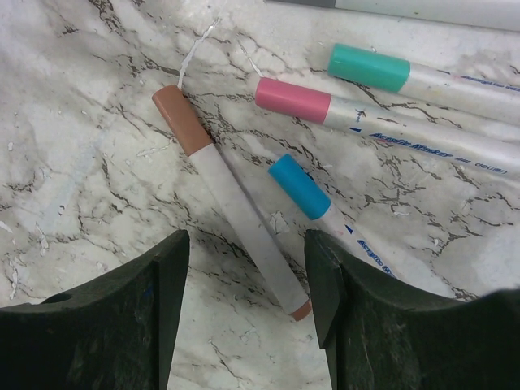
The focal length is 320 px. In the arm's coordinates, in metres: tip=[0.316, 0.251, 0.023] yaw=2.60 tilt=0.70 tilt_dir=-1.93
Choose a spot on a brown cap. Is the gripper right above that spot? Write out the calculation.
Brown cap: at (174, 106)
Going straight down, the gripper lands at: (246, 235)
Offset right in the image ≈ -0.030 m
Offset up in the image ≈ 0.058 m
Image right, in the arm's axes = (cos(yaw), sin(yaw)) = (cos(2.60), sin(2.60)) = (-0.857, 0.516)
Image up, in the arm's axes = (-sin(yaw), cos(yaw)) = (-0.516, -0.857)
Move = offset right * image right + offset up * image up = -0.030 * (-0.857, 0.516) + 0.058 * (-0.516, -0.857) = (-0.004, -0.065) m
New position = tip + move = (0.316, 0.251) + (-0.004, -0.065) = (0.312, 0.186) m
Length of the move = sqrt((-0.004)^2 + (-0.065)^2) = 0.065 m
Lined up (within 0.02 m)? 0.065 >= 0.02, so no
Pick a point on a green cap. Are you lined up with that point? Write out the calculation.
Green cap: at (363, 67)
Going straight down, the gripper lands at: (246, 235)
Offset right in the image ≈ 0.048 m
Offset up in the image ≈ 0.072 m
Image right, in the arm's axes = (cos(yaw), sin(yaw)) = (cos(2.60), sin(2.60)) = (-0.857, 0.516)
Image up, in the arm's axes = (-sin(yaw), cos(yaw)) = (-0.516, -0.857)
Move = offset right * image right + offset up * image up = 0.048 * (-0.857, 0.516) + 0.072 * (-0.516, -0.857) = (-0.078, -0.037) m
New position = tip + move = (0.316, 0.251) + (-0.078, -0.037) = (0.238, 0.214) m
Length of the move = sqrt((-0.078)^2 + (-0.037)^2) = 0.086 m
Lined up (within 0.02 m)? 0.086 >= 0.02, so no
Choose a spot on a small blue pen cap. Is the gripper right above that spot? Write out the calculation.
Small blue pen cap: at (301, 187)
Going straight down, the gripper lands at: (246, 235)
Offset right in the image ≈ 0.025 m
Offset up in the image ≈ 0.023 m
Image right, in the arm's axes = (cos(yaw), sin(yaw)) = (cos(2.60), sin(2.60)) = (-0.857, 0.516)
Image up, in the arm's axes = (-sin(yaw), cos(yaw)) = (-0.516, -0.857)
Move = offset right * image right + offset up * image up = 0.025 * (-0.857, 0.516) + 0.023 * (-0.516, -0.857) = (-0.033, -0.007) m
New position = tip + move = (0.316, 0.251) + (-0.033, -0.007) = (0.283, 0.244) m
Length of the move = sqrt((-0.033)^2 + (-0.007)^2) = 0.034 m
Lined up (within 0.02 m)? 0.034 >= 0.02, so no
